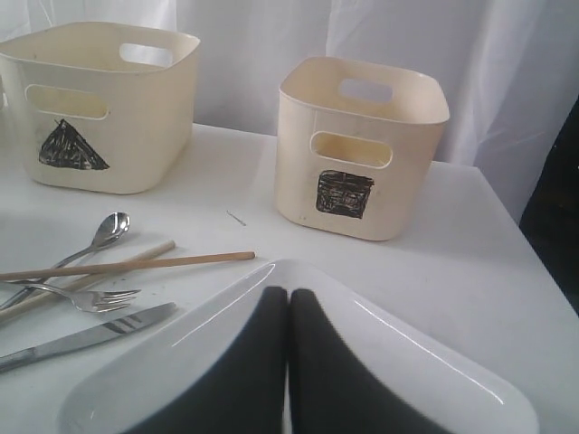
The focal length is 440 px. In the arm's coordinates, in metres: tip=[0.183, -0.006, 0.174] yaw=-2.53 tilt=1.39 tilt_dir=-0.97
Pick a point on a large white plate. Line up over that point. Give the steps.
Large white plate: pixel (407, 344)
Going straight down, the gripper lands: below the picture
Error right in the picture ~ 0.110 m
Error up in the picture ~ 0.155 m
Picture right, in the arm's axes = (cos(yaw), sin(yaw)) = (cos(-2.53), sin(-2.53)) = (-0.819, -0.574)
Picture up, in the arm's axes = (-sin(yaw), cos(yaw)) = (0.574, -0.819)
Move = error right * picture right + error up * picture up = 0.110 * (-0.819, -0.574) + 0.155 * (0.574, -0.819) = (-0.001, -0.190) m
New position = tip + move = (0.183, -0.006) + (-0.001, -0.190) = (0.182, -0.196) m
Distance to move = sqrt((-0.001)**2 + (-0.190)**2) = 0.190 m
Lined up to begin with (within 0.02 m)? 0.190 >= 0.02, so no
